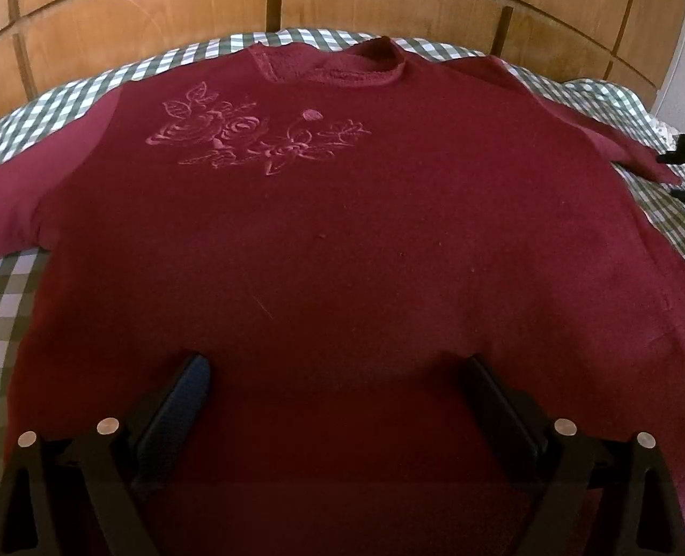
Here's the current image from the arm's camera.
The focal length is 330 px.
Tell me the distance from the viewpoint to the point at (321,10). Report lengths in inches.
14.2
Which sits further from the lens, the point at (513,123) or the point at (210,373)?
point at (513,123)
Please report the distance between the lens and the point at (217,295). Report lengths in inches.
4.5
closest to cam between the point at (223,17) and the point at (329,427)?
point at (329,427)
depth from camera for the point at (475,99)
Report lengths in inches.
9.4
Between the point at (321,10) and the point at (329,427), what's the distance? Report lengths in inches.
19.8
